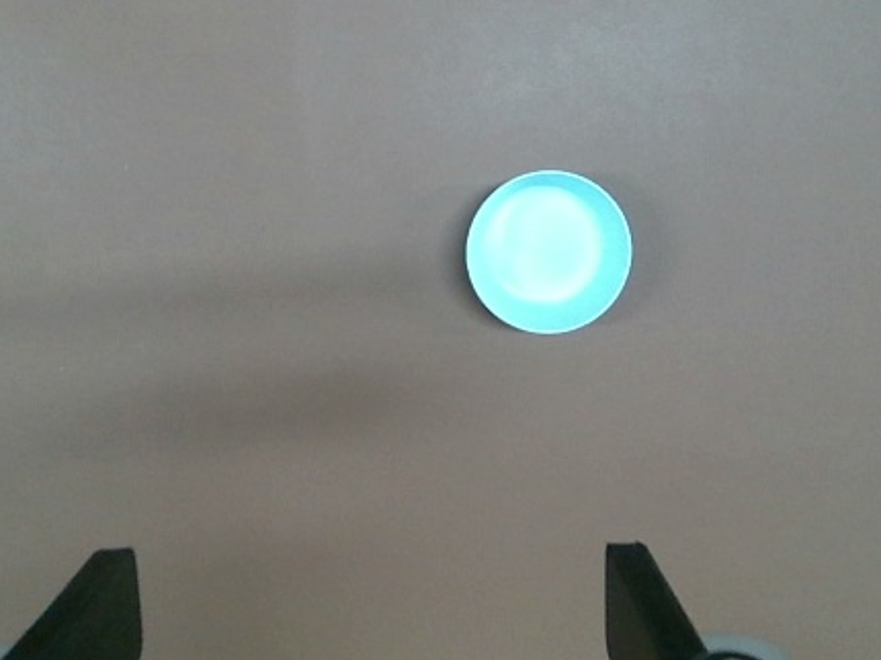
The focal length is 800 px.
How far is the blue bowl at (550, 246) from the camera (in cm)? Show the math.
Real span ≈ 12.1 cm
Edge pixels: (468, 252), (632, 252)
Span in pixels = 632 − 468 = 164 px
Depth = focal length × real span / span in pixels = 800 × 12.1 / 164 = 59.0 cm
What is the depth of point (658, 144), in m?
0.599
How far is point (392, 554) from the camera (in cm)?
65.9
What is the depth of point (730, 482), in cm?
63.8
